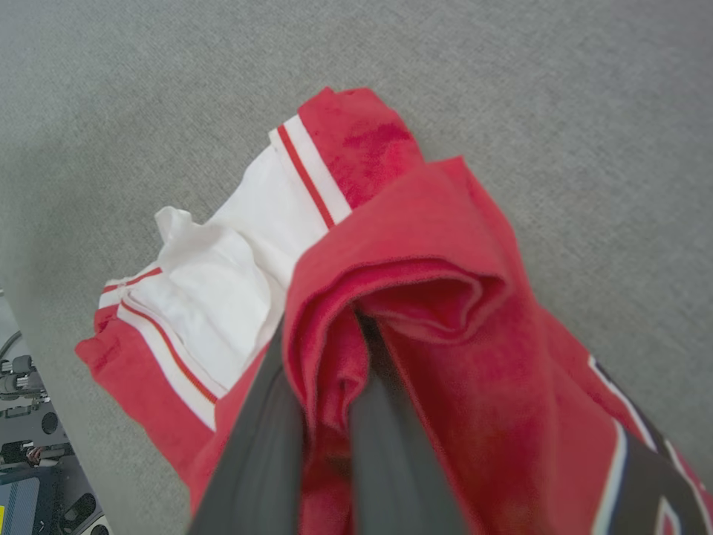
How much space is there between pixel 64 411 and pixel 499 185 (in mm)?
248

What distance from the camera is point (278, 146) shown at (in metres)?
0.155

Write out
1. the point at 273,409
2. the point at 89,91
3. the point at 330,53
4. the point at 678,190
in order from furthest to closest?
the point at 89,91 > the point at 330,53 > the point at 678,190 > the point at 273,409

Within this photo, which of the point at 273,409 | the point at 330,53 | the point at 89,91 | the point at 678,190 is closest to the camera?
the point at 273,409

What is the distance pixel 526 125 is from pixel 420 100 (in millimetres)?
50

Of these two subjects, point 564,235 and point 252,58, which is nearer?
point 564,235

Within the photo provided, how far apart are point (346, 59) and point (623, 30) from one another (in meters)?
0.133

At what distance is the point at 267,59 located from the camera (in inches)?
7.88

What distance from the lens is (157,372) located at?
16.4 cm

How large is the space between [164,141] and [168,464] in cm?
17.4

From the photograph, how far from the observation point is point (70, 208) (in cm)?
20.9

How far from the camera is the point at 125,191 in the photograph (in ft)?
0.655

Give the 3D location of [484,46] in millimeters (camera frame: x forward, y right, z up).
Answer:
(180, 63, 109)

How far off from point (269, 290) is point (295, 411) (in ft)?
0.314

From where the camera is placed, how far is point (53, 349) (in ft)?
0.627

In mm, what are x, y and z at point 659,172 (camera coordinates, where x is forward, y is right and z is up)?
(152, 122, 38)

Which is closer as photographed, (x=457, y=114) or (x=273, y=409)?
(x=273, y=409)

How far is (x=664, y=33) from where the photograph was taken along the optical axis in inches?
6.72

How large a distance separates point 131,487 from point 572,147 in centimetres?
25.5

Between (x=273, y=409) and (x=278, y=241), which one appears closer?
(x=273, y=409)

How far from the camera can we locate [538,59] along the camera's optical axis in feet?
0.572

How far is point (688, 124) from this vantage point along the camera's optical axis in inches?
6.15

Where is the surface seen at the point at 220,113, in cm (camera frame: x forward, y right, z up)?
(19.7, -7.7, 8.8)
